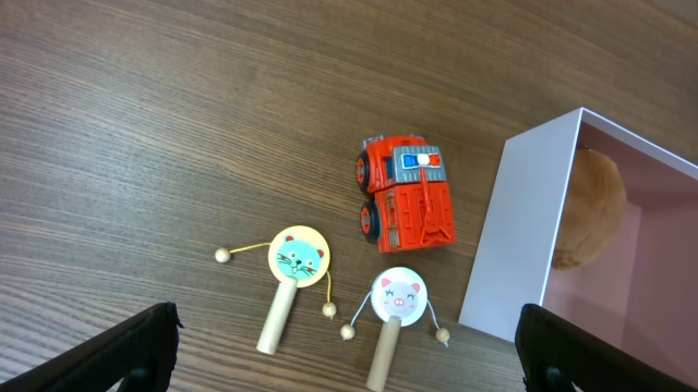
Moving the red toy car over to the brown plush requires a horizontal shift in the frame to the right.
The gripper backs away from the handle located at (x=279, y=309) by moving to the right.
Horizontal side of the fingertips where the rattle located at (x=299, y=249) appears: left
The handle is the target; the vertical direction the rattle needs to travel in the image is down.
